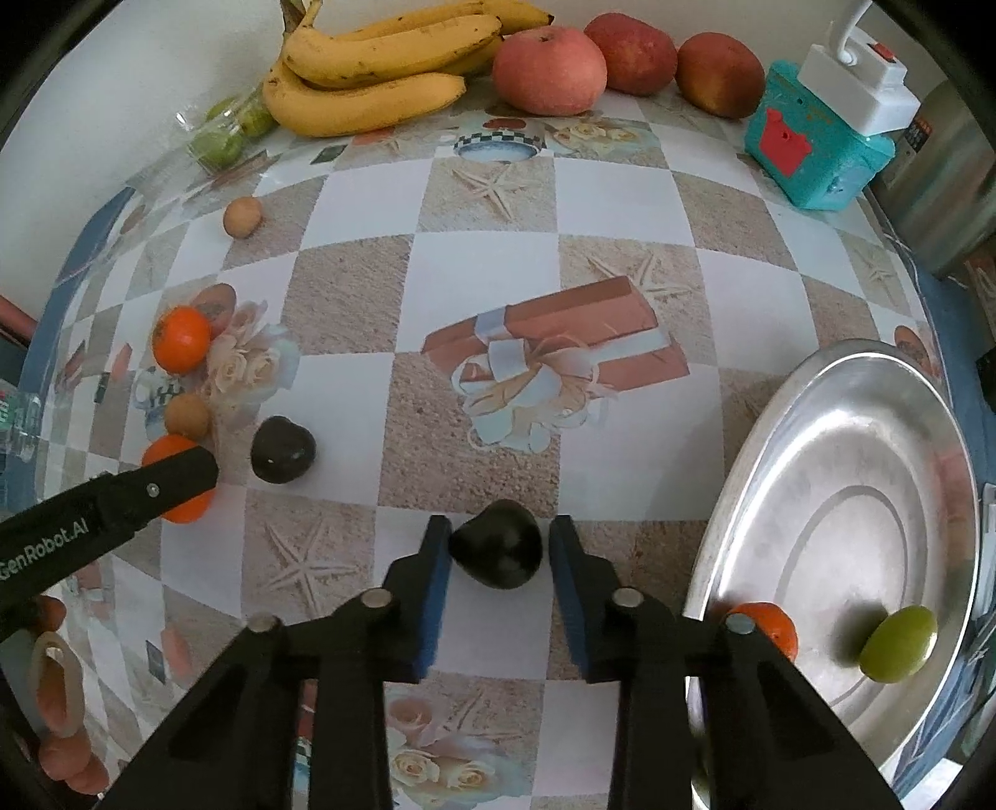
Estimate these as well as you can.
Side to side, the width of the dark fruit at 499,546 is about 2.7 centimetres.
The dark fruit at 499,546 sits 11.0 centimetres from the camera.
